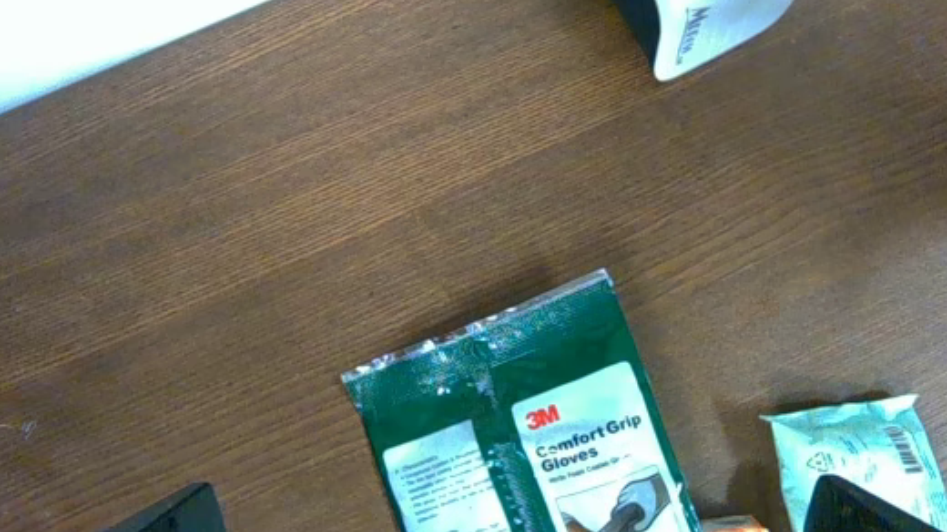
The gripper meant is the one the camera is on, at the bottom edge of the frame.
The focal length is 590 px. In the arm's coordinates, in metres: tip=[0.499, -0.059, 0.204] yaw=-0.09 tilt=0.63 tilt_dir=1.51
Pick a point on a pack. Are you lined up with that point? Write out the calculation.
Pack: at (539, 496)
Where the gripper would land if it went straight down: (523, 443)
Error right in the picture ≈ 0.007 m
Error up in the picture ≈ -0.023 m
Picture right, in the arm's axes = (cos(yaw), sin(yaw)) = (cos(-0.09), sin(-0.09)) = (0.996, -0.090)
Picture up, in the arm's axes = (-sin(yaw), cos(yaw)) = (0.090, 0.996)
Move = error right × picture right + error up × picture up = 0.007 × (0.996, -0.090) + (-0.023) × (0.090, 0.996) = (0.005, -0.024) m
New position = tip + move = (0.499, -0.059) + (0.005, -0.024) = (0.504, -0.083) m
Distance to move = √(0.005² + (-0.024)²) = 0.025 m
Lined up (within 0.02 m)? 0.025 ≥ 0.02, so no
